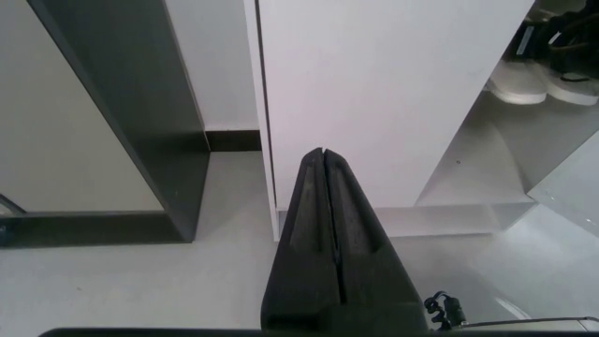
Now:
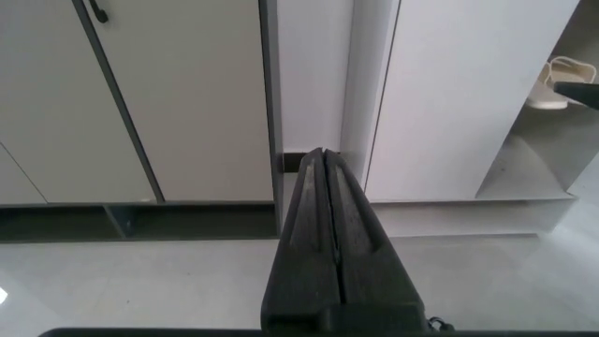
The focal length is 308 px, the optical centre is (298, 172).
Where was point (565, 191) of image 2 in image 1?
[526, 193]
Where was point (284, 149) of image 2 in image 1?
[206, 127]
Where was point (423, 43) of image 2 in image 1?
[306, 16]
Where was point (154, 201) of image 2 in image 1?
[11, 214]
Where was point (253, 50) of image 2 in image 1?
[29, 31]
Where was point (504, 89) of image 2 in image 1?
[441, 81]
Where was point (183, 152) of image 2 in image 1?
[13, 163]
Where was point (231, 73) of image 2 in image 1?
[16, 66]
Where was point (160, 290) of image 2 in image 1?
[40, 311]
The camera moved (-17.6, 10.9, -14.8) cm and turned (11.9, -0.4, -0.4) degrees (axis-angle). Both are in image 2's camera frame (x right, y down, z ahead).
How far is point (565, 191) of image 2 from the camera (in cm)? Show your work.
Same point in image 1: (526, 193)
Lens distortion: small
With the camera's turn undone = (526, 193) rotated by (-11.9, 0.4, 0.4) degrees = (538, 261)
Shift in y = 261 - 191 = 70 px
Pixels from centre = 261 - 172 = 89 px
Depth = (focal length · move down - pixels from centre · move ahead) / shift = (308 · 10.9 - 89 · (-14.8)) / 70 = (3357.2 - (-1317.2)) / 70 = 4674.4 / 70 = 66.8 cm
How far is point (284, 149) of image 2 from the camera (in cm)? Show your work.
Same point in image 1: (206, 127)
Lens distortion: small
With the camera's turn undone = (206, 127) rotated by (-11.9, 0.4, 0.4) degrees = (209, 191)
Shift in x = 209 - 284 = -75 px
Pixels from centre = 209 - 298 = -89 px
Depth = (focal length · move right - pixels from centre · move ahead) / shift = (308 · (-17.6) - (-89) · (-14.8)) / (-75) = (-5420.8 - 1317.2) / (-75) = -6738 / (-75) = 89.8 cm
